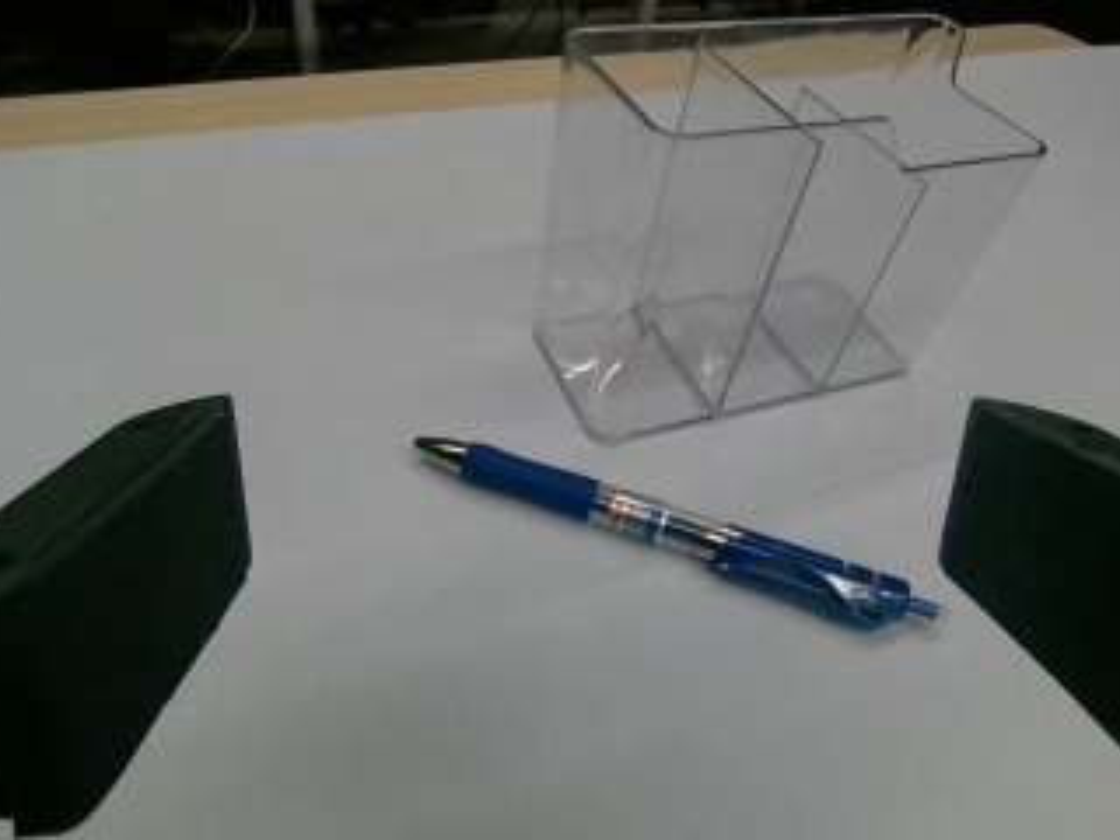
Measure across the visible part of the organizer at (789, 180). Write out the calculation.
Actual size ≈ 13.5 cm
Edges: (546, 236), (1001, 216)
Size in pixels = sqrt((1001 - 546)^2 + (236 - 216)^2) = 455 px
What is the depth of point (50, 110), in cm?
38.6
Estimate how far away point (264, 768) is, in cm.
16.5
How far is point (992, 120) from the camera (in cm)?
21.3
